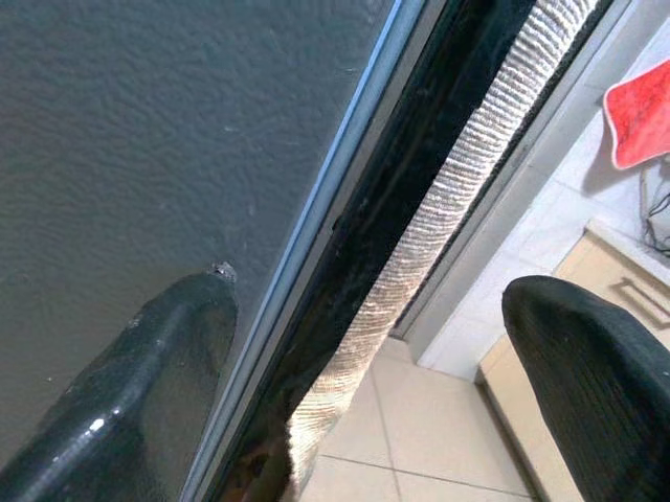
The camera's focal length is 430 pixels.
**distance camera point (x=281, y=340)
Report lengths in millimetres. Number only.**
124

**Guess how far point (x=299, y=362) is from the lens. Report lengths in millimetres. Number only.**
125

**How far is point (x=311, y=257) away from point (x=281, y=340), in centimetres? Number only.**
3

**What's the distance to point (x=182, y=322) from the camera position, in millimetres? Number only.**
71

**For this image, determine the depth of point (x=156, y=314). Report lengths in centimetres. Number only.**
7

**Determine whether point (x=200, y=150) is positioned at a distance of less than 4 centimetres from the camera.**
No

